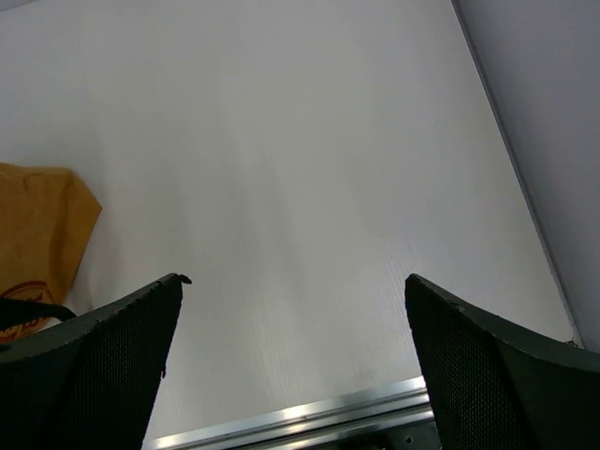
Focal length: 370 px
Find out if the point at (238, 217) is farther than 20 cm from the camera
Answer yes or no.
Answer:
yes
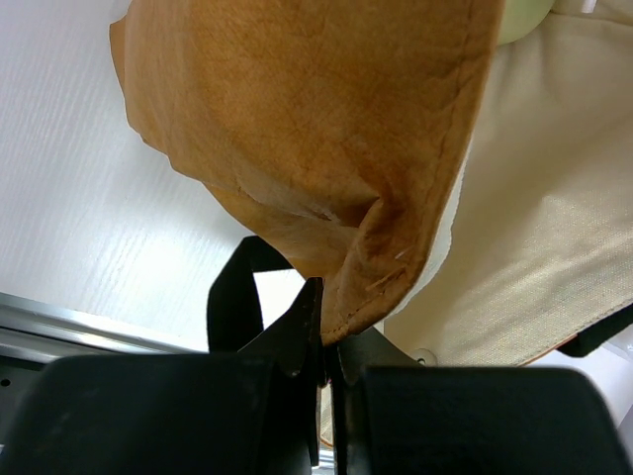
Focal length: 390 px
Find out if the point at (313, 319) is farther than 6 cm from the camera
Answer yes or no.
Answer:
yes
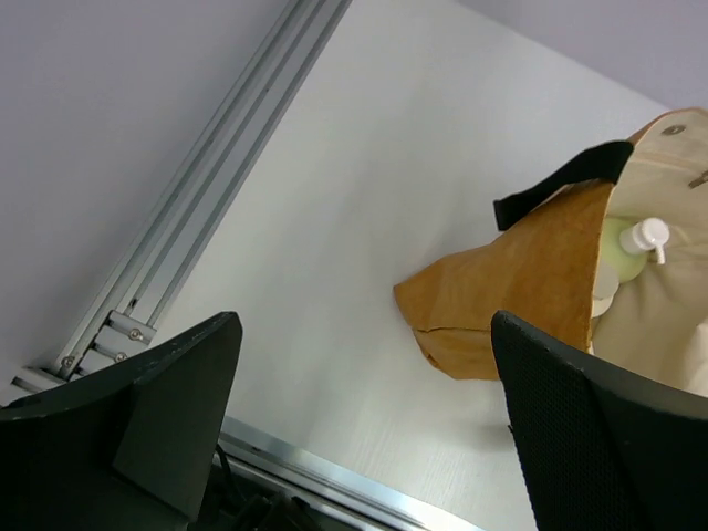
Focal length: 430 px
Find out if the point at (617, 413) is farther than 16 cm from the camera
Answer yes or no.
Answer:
no
